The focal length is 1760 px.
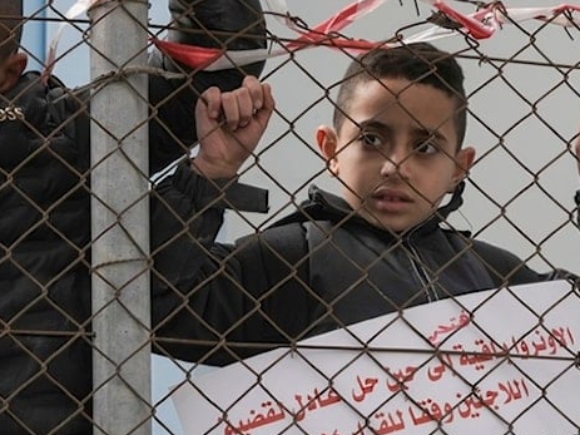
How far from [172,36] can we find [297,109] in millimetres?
1612

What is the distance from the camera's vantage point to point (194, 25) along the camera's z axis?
2.78 metres

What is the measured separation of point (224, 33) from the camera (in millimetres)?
2650

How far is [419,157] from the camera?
317 cm

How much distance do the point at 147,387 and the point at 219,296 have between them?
1.22 ft

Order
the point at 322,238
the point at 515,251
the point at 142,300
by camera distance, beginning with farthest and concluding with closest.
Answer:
the point at 515,251
the point at 322,238
the point at 142,300

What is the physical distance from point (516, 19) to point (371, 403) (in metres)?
0.68

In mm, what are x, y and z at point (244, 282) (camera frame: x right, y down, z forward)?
(-75, 108, 2913)

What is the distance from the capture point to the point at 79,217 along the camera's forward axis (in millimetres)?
2781

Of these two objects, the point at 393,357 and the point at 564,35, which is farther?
the point at 564,35

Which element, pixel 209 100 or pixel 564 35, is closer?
pixel 209 100

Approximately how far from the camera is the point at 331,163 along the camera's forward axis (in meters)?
3.28

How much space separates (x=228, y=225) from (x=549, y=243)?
80 centimetres

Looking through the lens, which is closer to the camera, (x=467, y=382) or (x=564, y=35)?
(x=467, y=382)

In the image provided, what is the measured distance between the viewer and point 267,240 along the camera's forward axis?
3005mm

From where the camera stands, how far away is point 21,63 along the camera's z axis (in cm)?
308

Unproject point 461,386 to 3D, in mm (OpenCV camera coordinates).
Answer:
(265, 261, 2734)

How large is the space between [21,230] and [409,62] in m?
0.89

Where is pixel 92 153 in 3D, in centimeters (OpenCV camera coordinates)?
(-29, -9, 260)

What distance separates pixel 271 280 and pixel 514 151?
157 cm

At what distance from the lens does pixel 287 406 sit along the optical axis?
8.62 feet

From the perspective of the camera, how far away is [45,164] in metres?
2.81

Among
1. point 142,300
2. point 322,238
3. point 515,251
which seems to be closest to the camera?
point 142,300
